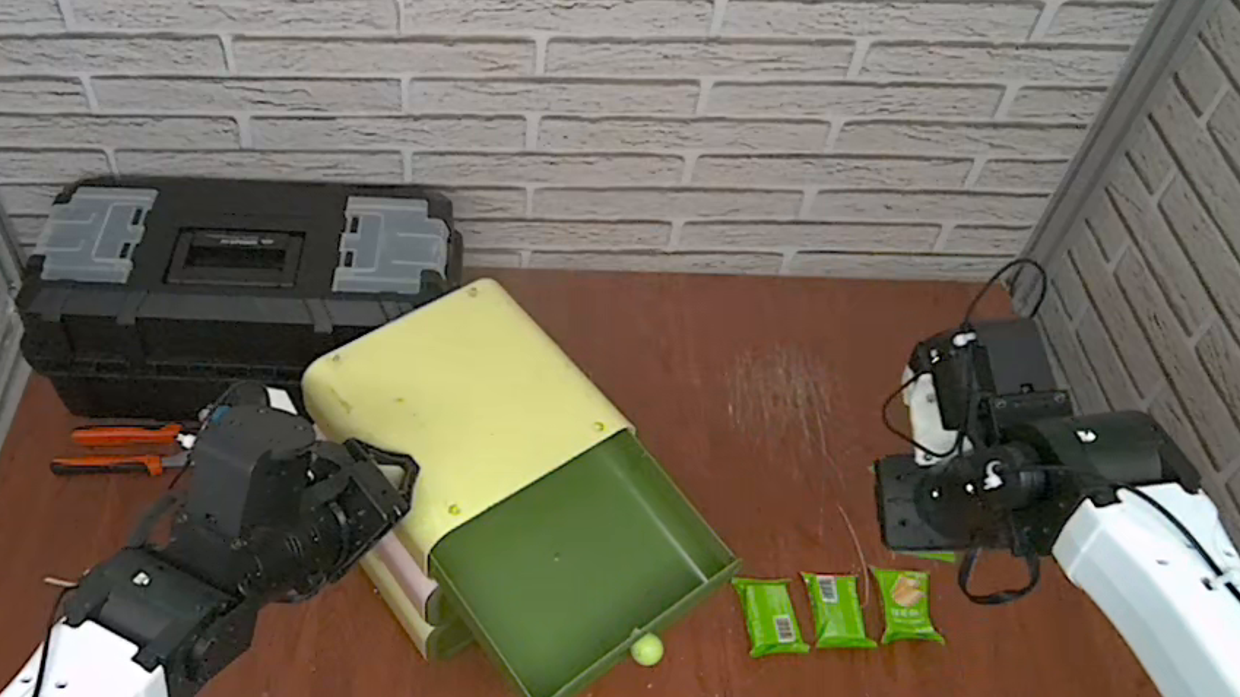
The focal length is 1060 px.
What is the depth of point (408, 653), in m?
0.933
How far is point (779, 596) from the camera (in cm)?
96.8
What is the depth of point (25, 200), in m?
1.183
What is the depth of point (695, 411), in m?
1.122
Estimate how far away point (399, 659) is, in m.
0.941
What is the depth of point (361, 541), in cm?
70.2
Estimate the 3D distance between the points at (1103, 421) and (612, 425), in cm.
34.5
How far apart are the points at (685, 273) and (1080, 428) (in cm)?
70.9
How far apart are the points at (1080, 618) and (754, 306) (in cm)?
46.2
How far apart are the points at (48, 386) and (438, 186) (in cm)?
46.0
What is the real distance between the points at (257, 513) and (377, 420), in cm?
24.8
